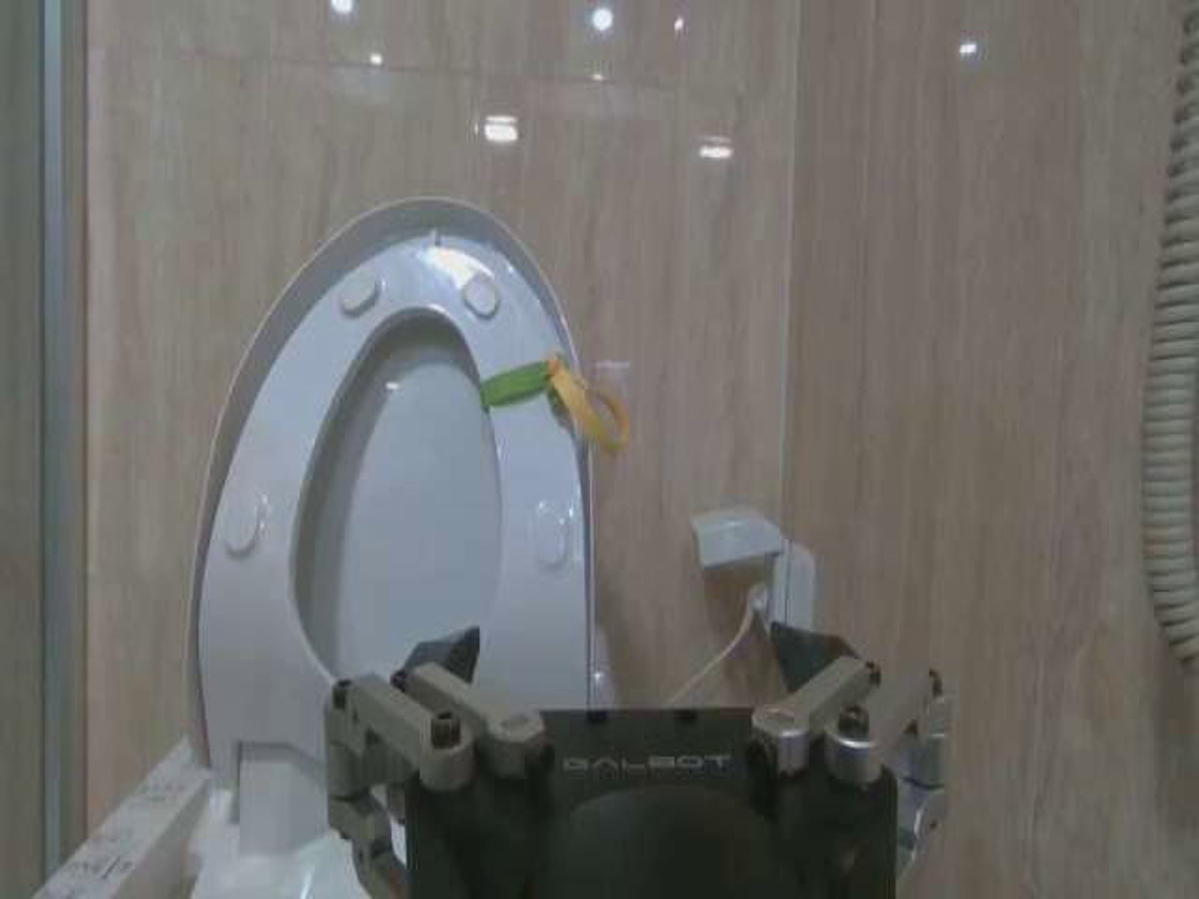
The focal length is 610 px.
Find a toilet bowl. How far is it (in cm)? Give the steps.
Pixel: (384, 514)
Edge pixels: (198, 533), (588, 521)
Span in pixels = √((588 - 198)² + (533 - 521)²) = 390 px
Physical span ≈ 38.1 cm
Distance from the camera = focal length × physical span / span in pixels = 610 × 38.1 / 390 = 59.6 cm
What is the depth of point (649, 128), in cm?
91.1
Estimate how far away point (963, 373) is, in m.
0.486
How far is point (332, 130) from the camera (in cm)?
89.3
